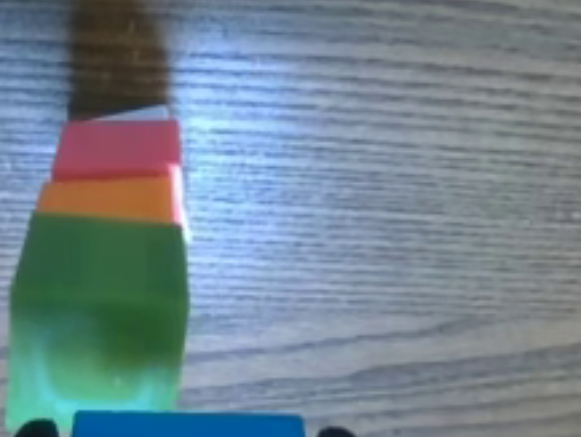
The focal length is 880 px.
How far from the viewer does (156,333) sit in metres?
0.13

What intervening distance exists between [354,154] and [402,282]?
42 mm

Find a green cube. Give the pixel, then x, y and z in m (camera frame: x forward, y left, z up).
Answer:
(100, 317), at (0.126, 0.028, -0.014)

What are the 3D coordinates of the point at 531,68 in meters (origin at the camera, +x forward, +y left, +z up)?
(0.229, -0.060, 0.038)

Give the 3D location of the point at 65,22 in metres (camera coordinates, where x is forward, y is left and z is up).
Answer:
(0.206, 0.055, 0.047)

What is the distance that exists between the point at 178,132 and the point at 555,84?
0.326 ft

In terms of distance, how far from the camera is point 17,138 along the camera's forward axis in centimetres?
21.6

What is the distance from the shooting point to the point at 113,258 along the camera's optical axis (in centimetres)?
13.7

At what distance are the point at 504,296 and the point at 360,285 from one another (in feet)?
0.14

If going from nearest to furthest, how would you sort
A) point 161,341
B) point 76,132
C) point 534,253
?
point 161,341 < point 76,132 < point 534,253

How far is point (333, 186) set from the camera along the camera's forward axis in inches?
9.25

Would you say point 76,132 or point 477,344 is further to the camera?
point 477,344

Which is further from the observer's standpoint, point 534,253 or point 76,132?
point 534,253

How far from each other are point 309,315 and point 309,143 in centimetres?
5.2

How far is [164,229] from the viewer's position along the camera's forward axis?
0.15m

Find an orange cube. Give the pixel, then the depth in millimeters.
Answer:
[111, 202], 154 millimeters

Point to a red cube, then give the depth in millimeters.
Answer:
(119,146), 186 millimeters

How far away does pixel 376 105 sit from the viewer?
0.23m

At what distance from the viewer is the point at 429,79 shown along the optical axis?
227mm

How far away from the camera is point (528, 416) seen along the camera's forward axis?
0.28 metres
